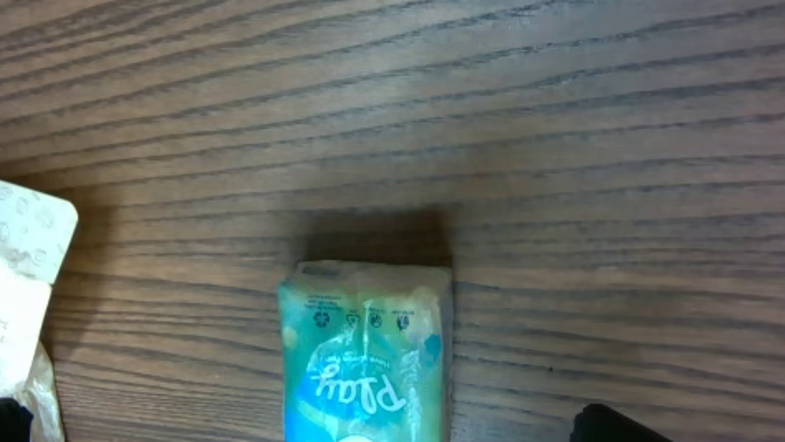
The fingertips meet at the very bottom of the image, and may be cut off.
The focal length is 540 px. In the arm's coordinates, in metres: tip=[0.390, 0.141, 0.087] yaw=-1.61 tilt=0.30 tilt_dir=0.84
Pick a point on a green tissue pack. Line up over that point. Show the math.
Green tissue pack: pixel (366, 386)
Where the gripper would land: (357, 325)
Error right in the image: about 0.004 m
Error up in the image: about -0.016 m
Image right, in the arm's axes = (cos(yaw), sin(yaw)) = (cos(-1.61), sin(-1.61)) = (-0.039, -0.999)
Image up, in the arm's axes = (-sin(yaw), cos(yaw)) = (0.999, -0.039)
Move = error right * image right + error up * image up = 0.004 * (-0.039, -0.999) + (-0.016) * (0.999, -0.039) = (-0.016, -0.003) m
Target = tip + move = (0.390, 0.141) + (-0.016, -0.003) = (0.374, 0.138) m
Length of the move = sqrt((-0.016)^2 + (-0.003)^2) = 0.016 m
Already lined up (within 0.02 m)? 0.016 < 0.02, so yes
